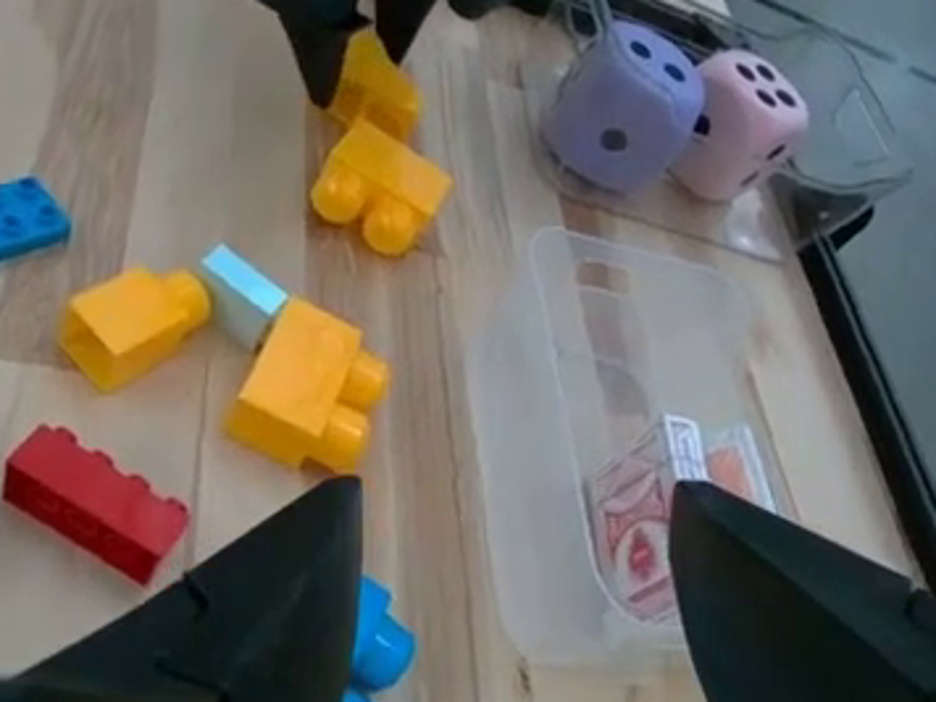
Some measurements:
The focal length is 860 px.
Were the yellow brick seen at (127, 322) exchanged with an item placed at the very middle of the picture, in which direction, right or left, would the item be carried?
Left.

If I push the yellow brick seen at (127, 322) from its left side, will it move away from the centre or toward the centre of the photo?
Toward the centre.

